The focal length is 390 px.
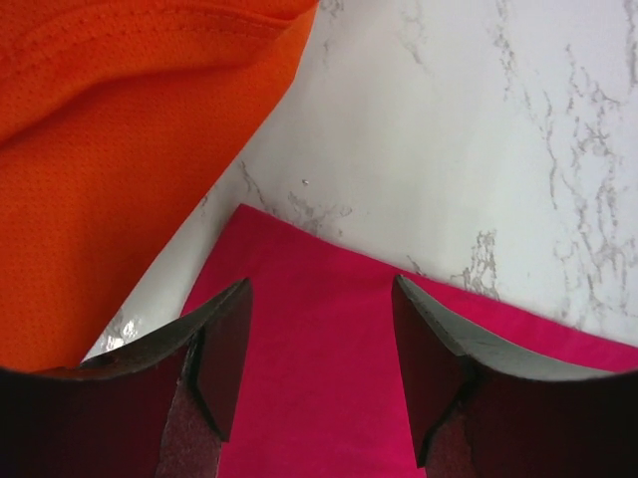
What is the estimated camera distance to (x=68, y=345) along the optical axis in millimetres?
87

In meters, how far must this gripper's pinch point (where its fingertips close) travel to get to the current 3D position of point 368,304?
0.061

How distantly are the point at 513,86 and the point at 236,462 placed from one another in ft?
0.825

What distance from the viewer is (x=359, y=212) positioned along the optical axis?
201 mm

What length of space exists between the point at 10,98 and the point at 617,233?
0.305m

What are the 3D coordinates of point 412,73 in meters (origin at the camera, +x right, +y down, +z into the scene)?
(0.046, -0.089, 0.205)

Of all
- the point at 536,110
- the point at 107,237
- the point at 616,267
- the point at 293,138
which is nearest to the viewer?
the point at 107,237

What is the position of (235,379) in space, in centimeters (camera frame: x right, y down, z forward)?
(-2.8, 4.4, 12.4)

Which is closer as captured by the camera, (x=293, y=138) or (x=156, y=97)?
(x=156, y=97)

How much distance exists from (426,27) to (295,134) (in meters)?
0.093

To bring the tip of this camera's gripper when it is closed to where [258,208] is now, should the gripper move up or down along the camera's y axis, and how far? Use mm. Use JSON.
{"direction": "up", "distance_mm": 34}

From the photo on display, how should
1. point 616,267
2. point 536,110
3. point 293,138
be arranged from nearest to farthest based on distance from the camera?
point 293,138 → point 536,110 → point 616,267

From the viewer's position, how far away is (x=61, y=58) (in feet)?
0.249

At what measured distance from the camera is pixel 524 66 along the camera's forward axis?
22.4 cm

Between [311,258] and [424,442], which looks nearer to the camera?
[424,442]

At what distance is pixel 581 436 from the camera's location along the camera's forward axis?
46 mm

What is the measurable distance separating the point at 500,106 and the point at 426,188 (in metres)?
0.067

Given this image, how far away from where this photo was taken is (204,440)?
9.4 cm

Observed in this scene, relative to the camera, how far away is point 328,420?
0.660 ft

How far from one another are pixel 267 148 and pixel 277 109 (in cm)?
2.0

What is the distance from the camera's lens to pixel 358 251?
0.663 feet

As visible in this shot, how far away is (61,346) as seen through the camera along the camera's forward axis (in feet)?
0.284

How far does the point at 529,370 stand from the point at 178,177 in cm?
8.8

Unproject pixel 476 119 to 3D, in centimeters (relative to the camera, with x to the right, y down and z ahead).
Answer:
(8.4, -6.8, 21.7)

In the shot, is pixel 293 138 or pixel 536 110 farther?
pixel 536 110

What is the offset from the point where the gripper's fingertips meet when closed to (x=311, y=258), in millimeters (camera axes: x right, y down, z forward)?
(-5, -10, 45)

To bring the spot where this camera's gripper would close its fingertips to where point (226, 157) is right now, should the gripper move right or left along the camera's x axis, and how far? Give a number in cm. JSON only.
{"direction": "left", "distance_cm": 2.5}
